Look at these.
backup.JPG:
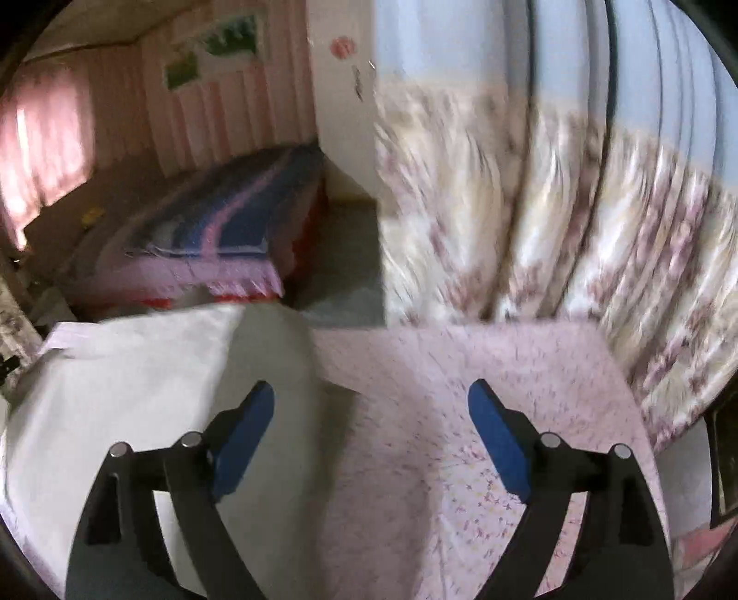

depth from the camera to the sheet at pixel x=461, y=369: The estimated depth of the sheet at pixel x=461, y=369 from the camera is 0.259 metres.
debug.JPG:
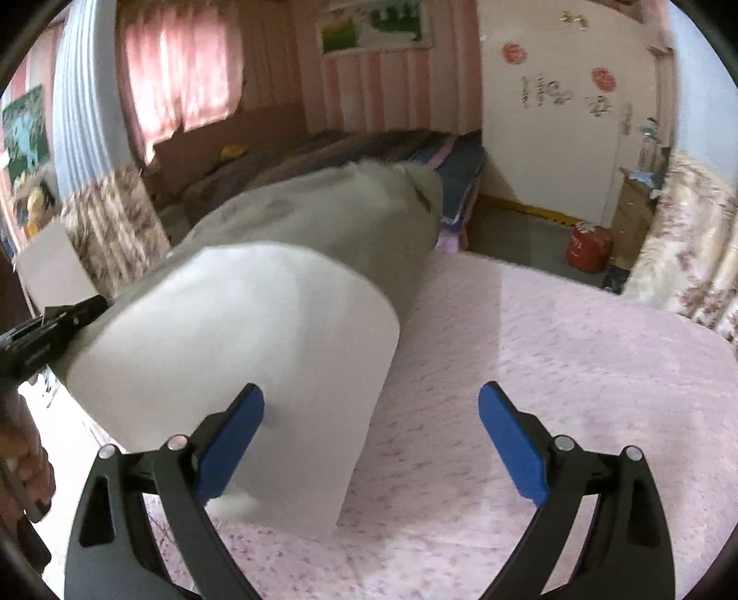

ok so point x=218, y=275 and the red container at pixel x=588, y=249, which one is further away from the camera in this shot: Of point x=218, y=275 and the red container at pixel x=588, y=249, the more distant from the viewpoint is the red container at pixel x=588, y=249.
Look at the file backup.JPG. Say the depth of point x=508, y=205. The camera is separated from point x=508, y=205 by 0.225 metres.
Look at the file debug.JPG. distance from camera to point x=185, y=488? Seen from the camera, point x=185, y=488 lies at a depth of 0.047 metres.
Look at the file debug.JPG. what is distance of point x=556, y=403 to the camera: The depth of point x=556, y=403 is 0.216 metres.
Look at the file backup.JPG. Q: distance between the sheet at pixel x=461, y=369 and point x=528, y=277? A string stretched from the sheet at pixel x=461, y=369 to point x=528, y=277 would measure 0.128 metres.
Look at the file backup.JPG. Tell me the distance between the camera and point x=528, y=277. The estimated depth of point x=528, y=277 from the camera is 0.279 metres.
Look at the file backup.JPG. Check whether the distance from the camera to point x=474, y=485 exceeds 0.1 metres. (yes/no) yes
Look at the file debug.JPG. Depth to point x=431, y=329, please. The depth of point x=431, y=329 is 0.307 metres.
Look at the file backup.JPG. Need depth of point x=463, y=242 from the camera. The camera depth at point x=463, y=242 is 0.267 metres.
